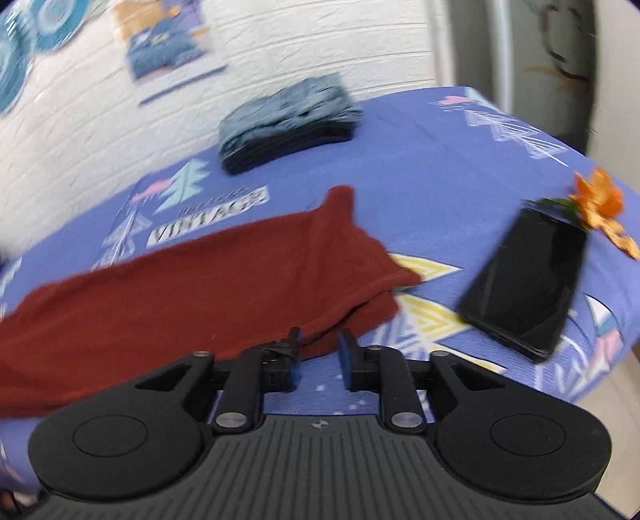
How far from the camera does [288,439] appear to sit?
0.169 feet

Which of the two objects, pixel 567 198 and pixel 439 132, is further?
pixel 439 132

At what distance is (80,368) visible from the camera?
7.27 inches

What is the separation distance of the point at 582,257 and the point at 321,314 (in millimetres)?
199

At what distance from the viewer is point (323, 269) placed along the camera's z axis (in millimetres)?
203

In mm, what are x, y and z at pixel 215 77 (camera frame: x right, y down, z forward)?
(-219, -377, 480)

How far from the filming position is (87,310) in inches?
9.64

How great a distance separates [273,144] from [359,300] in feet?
1.035

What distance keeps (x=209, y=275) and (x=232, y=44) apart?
1.615ft

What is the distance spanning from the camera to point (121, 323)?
0.726 ft

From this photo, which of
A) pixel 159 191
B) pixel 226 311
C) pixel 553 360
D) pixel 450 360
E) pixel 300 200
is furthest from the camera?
pixel 159 191

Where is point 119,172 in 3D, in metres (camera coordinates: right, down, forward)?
(-0.463, -0.213, 0.534)

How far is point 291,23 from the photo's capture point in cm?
44.3

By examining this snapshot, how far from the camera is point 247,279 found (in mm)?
225

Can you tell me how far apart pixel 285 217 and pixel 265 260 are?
0.164 feet

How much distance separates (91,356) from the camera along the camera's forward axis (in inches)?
7.64

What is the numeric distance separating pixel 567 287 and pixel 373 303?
0.136 m

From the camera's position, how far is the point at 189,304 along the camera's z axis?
22.2 cm

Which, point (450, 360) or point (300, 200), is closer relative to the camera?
point (450, 360)

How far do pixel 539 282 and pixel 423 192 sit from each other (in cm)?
14.5

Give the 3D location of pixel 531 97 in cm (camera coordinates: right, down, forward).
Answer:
(57.8, -47.5, 58.6)

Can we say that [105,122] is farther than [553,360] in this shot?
Yes

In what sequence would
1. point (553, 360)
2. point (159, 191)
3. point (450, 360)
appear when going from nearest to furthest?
point (450, 360) < point (553, 360) < point (159, 191)
